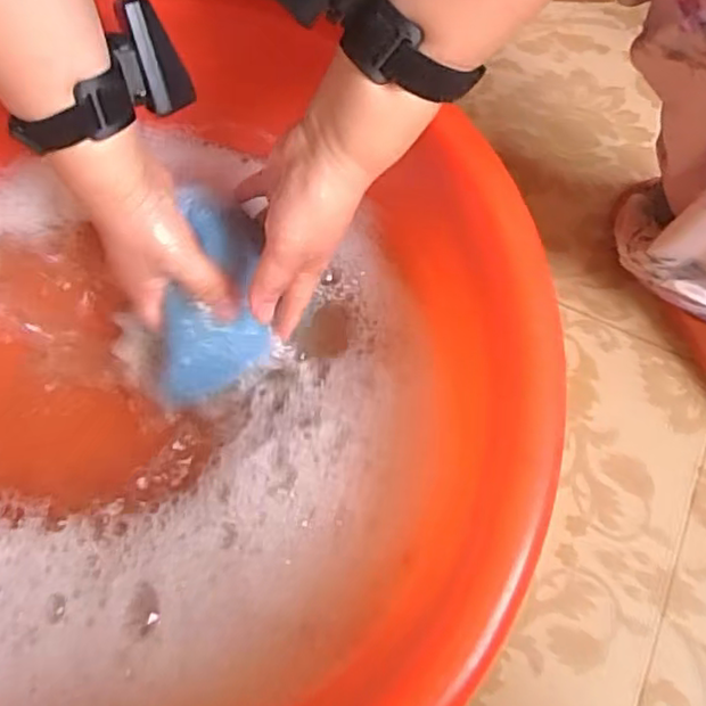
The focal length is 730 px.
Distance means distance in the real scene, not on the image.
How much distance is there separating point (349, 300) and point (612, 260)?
21.6 centimetres

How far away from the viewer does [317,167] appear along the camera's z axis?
0.38 meters

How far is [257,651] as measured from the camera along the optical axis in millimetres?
433

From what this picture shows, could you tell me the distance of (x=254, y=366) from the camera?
1.568 feet

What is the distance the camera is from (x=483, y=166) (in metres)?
0.41

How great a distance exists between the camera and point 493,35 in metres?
0.31

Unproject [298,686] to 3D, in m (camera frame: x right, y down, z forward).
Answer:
(-0.031, 0.163, 0.427)

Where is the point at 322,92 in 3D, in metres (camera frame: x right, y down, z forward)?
(-0.017, -0.141, 0.373)

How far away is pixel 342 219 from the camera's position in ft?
1.30

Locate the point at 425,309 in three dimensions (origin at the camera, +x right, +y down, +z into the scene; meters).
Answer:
(0.045, -0.034, 0.487)

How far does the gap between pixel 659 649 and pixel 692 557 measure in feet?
0.19

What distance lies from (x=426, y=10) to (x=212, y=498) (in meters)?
0.31

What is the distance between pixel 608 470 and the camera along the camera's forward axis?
1.726 feet

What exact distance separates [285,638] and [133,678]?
88 mm

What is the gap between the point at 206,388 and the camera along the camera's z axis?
1.568 ft

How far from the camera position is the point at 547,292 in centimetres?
39.1

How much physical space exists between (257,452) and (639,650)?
255mm
